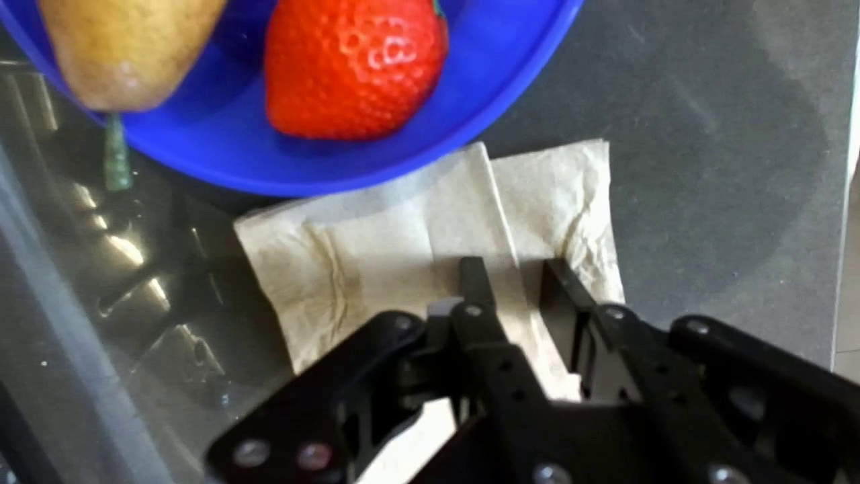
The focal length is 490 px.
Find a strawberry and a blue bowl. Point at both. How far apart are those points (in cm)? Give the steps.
Strawberry: at (357, 51), depth ~ 10.5 cm
Blue bowl: at (207, 133), depth ~ 13.2 cm
Difference across the image ~ 4.6 cm
Depth difference = 13.2 - 10.5 = 2.7 cm
Straight-line distance = sqrt(difference across the image**2 + depth difference**2) = sqrt(4.6**2 + 2.7**2) = 5.3 cm
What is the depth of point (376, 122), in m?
0.119
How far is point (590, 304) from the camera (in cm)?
13.5
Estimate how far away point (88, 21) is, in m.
0.095
